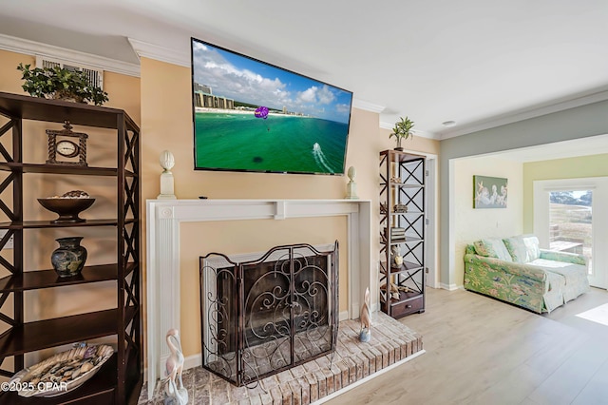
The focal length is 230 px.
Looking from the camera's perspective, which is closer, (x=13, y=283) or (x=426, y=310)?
(x=13, y=283)

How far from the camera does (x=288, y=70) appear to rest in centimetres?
179

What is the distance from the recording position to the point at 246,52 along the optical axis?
5.76 feet

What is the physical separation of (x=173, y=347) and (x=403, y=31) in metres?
2.47

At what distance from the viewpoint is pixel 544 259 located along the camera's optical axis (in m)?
4.15

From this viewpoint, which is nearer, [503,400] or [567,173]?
[503,400]

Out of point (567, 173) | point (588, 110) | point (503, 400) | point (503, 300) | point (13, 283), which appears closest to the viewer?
point (13, 283)

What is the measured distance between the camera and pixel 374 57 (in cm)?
177

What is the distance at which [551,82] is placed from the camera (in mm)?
2098

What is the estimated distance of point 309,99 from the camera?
1.95m

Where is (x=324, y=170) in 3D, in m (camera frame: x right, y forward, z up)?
(0.20, 2.21, 0.30)

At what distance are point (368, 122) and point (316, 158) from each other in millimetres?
919

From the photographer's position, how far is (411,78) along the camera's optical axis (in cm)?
206

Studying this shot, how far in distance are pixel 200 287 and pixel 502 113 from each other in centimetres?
383

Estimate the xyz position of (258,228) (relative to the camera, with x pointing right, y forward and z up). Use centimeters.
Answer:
(-39, 202, -23)

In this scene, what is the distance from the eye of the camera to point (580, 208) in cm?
420

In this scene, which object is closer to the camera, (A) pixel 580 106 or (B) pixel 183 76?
(B) pixel 183 76

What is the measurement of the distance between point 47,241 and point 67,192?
1.36ft

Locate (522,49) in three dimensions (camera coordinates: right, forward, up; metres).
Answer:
(1.57, 1.66, 1.09)

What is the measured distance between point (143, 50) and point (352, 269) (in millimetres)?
2568

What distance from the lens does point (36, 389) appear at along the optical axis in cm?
133

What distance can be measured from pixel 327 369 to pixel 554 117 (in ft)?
11.6

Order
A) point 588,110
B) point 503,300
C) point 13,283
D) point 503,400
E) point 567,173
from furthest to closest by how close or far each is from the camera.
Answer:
point 567,173
point 503,300
point 588,110
point 503,400
point 13,283
